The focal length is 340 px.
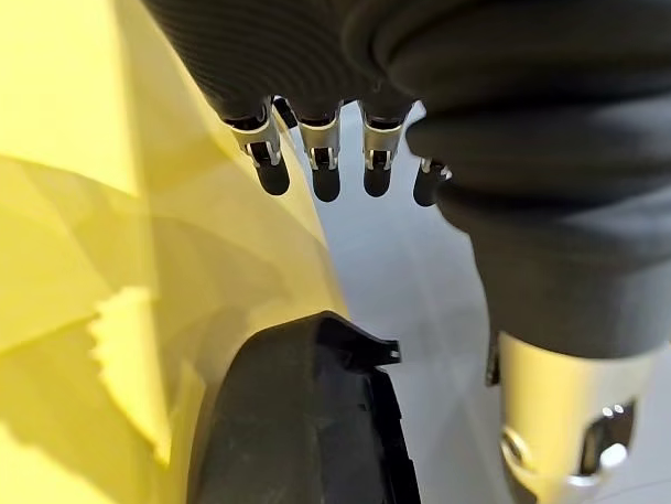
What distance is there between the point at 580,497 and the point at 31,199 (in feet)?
0.610

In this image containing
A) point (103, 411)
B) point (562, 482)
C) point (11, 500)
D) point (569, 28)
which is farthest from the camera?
point (103, 411)

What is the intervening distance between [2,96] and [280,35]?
0.124 meters

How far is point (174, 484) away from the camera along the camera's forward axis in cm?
13.8

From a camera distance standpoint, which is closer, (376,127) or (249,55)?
(249,55)

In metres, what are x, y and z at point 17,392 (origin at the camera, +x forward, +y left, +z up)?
(0.104, 0.095, -0.042)

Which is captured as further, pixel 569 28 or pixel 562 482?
pixel 562 482

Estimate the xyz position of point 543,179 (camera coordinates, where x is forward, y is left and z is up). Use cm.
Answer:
(5.1, -3.1, 1.1)

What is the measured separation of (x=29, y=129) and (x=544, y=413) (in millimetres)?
189

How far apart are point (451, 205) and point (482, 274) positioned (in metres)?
0.014

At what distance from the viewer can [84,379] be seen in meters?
0.122

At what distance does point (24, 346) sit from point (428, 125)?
0.134m

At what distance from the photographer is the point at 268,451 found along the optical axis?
0.122 m

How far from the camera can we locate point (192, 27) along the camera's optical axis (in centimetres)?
7.4

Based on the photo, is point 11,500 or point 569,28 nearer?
point 569,28

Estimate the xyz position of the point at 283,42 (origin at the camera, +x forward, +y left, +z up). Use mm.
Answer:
(76, 11, 44)

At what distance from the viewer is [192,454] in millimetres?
153

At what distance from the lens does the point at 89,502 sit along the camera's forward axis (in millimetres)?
109

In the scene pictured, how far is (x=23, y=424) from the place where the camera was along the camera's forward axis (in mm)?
102

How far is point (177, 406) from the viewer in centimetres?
15.5

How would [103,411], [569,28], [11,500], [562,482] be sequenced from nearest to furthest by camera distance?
[569,28]
[562,482]
[11,500]
[103,411]

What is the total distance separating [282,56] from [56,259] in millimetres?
112

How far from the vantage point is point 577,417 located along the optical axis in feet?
0.204
